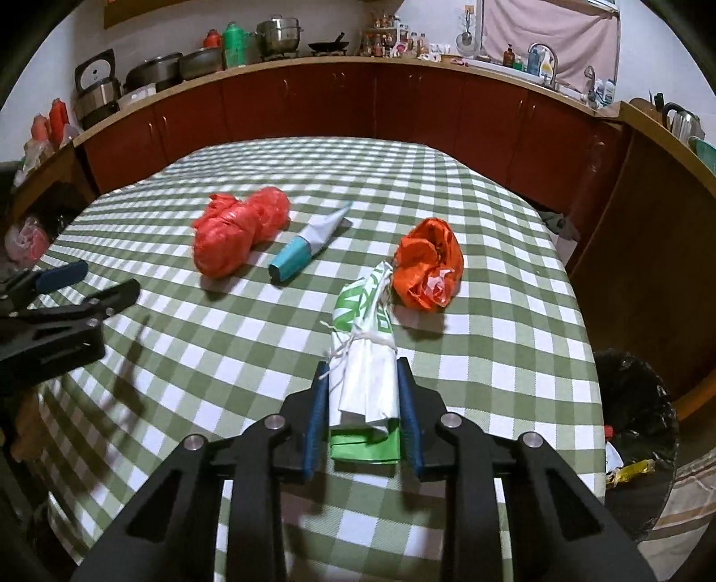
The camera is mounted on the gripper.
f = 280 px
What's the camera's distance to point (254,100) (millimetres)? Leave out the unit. 1008
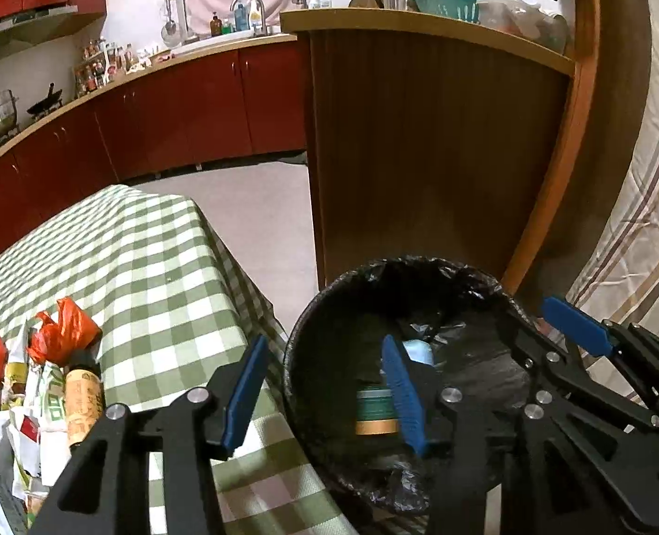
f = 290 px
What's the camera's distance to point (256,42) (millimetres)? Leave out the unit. 1110
